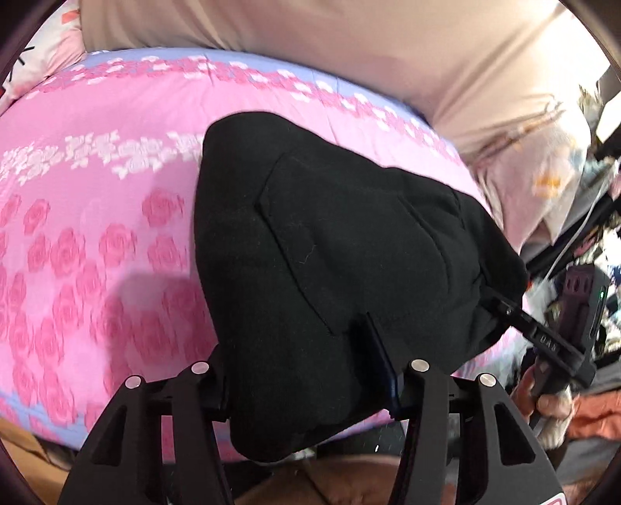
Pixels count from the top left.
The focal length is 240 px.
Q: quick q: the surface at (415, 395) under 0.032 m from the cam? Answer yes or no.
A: No
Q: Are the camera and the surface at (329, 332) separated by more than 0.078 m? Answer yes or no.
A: Yes
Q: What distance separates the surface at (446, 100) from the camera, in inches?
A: Approximately 19.6 in
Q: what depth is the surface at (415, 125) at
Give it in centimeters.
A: Approximately 55.6 cm
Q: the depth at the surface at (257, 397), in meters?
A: Approximately 0.078 m
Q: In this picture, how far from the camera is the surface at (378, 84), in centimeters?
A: Approximately 50.7 cm
